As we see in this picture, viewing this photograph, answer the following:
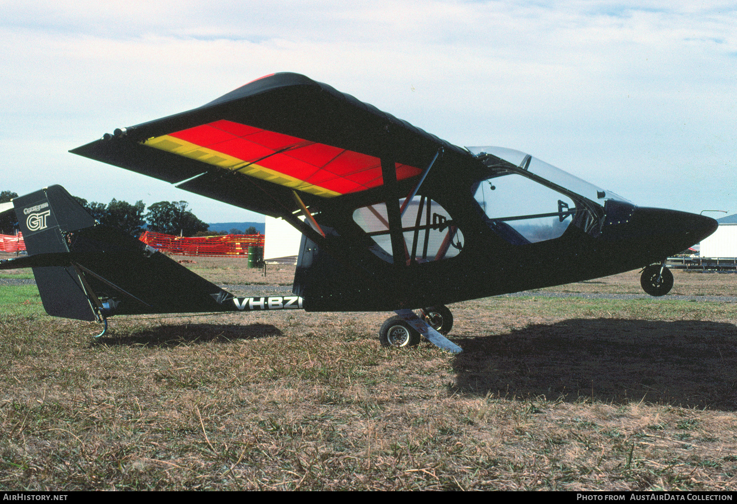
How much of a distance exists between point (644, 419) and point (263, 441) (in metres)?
2.86

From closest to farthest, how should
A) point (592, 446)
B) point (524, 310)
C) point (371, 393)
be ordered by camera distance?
1. point (592, 446)
2. point (371, 393)
3. point (524, 310)

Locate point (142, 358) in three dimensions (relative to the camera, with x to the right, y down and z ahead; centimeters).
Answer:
(-275, 129, 559)

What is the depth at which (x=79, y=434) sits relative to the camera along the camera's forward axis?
321 centimetres

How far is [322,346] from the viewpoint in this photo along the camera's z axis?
6285mm

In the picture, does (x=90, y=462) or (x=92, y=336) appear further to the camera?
(x=92, y=336)

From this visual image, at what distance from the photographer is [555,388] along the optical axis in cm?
443

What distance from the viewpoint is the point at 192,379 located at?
14.9 feet

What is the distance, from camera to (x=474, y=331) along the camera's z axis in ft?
26.0

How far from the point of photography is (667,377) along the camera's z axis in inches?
191

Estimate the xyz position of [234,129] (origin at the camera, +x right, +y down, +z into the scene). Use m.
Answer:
(-1.37, -1.25, 4.69)

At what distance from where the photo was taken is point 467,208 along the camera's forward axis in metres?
5.74

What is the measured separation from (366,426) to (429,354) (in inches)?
101

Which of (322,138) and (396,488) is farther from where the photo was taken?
(322,138)

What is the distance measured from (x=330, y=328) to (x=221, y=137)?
13.7ft

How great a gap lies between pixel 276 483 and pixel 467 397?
83.8 inches

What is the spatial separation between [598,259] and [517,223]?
3.26 ft

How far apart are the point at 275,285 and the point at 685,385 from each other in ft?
47.0

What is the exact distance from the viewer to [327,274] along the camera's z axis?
261 inches

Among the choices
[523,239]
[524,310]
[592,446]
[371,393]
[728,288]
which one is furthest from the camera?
[728,288]

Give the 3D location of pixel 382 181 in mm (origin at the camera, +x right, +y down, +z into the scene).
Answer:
(192, -1010, 6539)

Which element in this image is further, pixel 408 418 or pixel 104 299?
pixel 104 299

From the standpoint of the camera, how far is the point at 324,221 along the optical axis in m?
6.73
